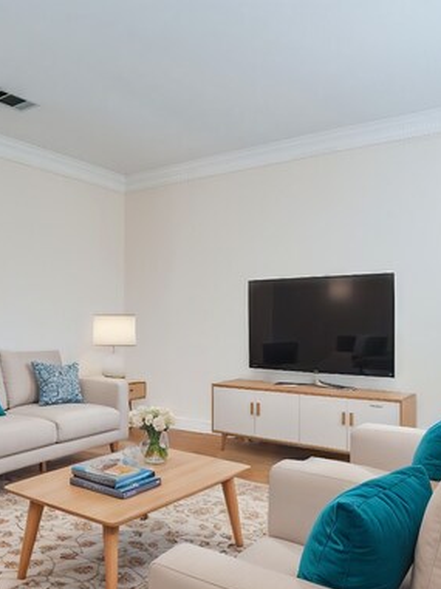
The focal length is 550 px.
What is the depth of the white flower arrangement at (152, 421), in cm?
288.7
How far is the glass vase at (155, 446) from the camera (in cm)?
291.6
